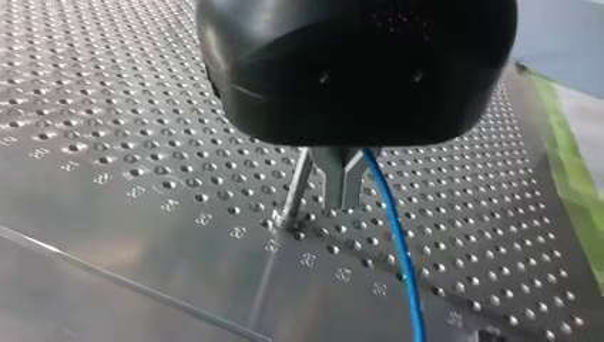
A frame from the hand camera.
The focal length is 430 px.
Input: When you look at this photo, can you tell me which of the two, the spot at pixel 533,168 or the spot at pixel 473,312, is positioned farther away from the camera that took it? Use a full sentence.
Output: In this photo, of the spot at pixel 533,168 and the spot at pixel 473,312, the more distant one is the spot at pixel 533,168.
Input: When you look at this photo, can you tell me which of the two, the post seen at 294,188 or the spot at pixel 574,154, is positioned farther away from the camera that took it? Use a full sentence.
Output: In this photo, of the post seen at 294,188 and the spot at pixel 574,154, the more distant one is the spot at pixel 574,154.
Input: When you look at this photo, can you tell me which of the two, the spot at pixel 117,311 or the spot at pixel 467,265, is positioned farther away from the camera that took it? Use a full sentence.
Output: In this photo, of the spot at pixel 117,311 and the spot at pixel 467,265, the more distant one is the spot at pixel 467,265.
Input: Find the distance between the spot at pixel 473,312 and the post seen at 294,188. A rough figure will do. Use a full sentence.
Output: Measured point to point, the spot at pixel 473,312 and the post seen at 294,188 are 11 cm apart.
